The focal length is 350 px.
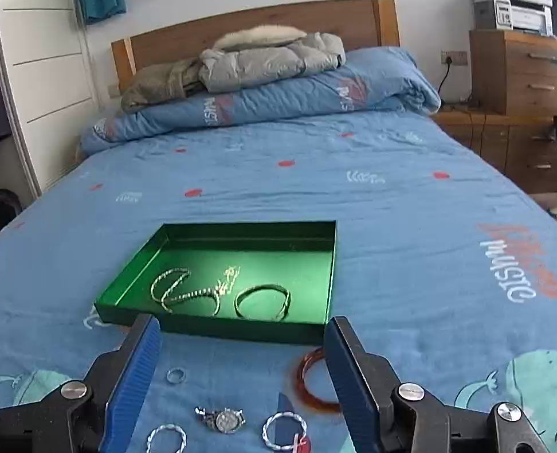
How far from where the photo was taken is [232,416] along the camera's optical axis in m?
0.293

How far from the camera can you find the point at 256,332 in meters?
0.367

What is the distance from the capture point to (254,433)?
0.907 ft

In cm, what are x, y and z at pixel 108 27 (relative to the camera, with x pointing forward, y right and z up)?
(165.5, -96.3, 117.6)

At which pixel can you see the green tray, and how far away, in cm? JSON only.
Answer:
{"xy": [125, 286], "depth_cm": 47.4}

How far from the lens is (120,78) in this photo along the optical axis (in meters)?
1.747

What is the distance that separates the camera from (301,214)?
642mm

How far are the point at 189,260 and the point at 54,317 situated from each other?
0.758ft

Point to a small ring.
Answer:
(176, 376)

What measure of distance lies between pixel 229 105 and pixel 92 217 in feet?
2.596

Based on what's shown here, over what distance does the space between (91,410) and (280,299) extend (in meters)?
0.374

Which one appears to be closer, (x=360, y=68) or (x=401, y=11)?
(x=360, y=68)

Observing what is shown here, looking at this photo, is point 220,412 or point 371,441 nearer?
point 371,441

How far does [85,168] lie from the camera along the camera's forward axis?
1.179 m

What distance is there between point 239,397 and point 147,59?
6.231ft

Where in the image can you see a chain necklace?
(228, 281)

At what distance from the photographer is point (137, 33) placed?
5.495ft

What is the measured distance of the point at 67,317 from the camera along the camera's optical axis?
433mm

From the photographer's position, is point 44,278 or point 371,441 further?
point 44,278

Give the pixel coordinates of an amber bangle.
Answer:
(311, 382)

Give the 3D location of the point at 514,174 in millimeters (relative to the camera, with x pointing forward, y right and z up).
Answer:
(1529, 1235, 267)

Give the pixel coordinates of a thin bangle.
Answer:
(263, 300)

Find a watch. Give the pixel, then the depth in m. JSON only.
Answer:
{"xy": [226, 420], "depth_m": 0.291}
